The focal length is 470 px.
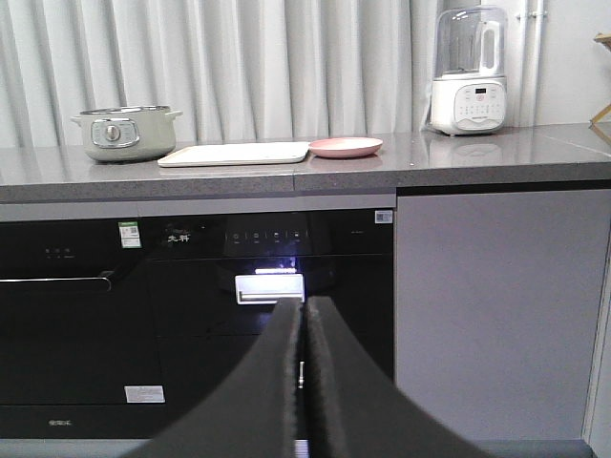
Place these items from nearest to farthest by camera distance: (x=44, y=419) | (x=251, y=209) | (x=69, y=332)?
(x=251, y=209), (x=69, y=332), (x=44, y=419)

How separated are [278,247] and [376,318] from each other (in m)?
0.303

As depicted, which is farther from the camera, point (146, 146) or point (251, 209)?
point (146, 146)

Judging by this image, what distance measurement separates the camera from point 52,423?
1.298 meters

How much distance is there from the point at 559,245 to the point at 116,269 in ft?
3.352

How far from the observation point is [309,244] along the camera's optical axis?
1.110 metres

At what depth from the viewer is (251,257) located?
1.109 metres

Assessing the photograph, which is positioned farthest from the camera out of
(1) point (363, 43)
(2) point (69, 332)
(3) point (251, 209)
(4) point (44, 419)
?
(1) point (363, 43)

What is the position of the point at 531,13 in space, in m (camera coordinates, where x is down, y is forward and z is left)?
(-0.637, 1.493, -0.713)

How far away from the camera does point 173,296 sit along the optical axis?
115.1 centimetres

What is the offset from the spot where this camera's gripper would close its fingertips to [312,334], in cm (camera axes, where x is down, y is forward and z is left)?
(-0.5, -2.0, -0.2)

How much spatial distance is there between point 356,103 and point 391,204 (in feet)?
2.147

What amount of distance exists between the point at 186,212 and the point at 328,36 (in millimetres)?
850

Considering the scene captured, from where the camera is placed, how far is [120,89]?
170.9cm

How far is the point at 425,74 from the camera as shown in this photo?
1592 mm

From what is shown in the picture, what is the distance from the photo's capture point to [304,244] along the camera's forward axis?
43.78 inches

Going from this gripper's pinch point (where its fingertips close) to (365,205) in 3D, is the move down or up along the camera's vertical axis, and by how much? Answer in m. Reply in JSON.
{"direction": "up", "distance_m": 0.054}

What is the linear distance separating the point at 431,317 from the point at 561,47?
1.019m

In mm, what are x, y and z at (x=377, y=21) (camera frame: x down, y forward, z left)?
(-643, 1562, -241)

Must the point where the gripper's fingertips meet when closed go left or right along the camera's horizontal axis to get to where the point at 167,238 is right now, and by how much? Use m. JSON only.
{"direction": "left", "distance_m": 0.319}

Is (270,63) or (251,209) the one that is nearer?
(251,209)

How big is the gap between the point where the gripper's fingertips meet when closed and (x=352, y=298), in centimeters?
104.7

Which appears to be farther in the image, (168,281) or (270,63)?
(270,63)

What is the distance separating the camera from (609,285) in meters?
1.081

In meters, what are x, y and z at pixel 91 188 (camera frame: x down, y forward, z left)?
(-0.063, 1.071, 0.480)

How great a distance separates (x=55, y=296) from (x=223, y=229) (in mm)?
446

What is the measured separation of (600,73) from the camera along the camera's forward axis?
1543mm
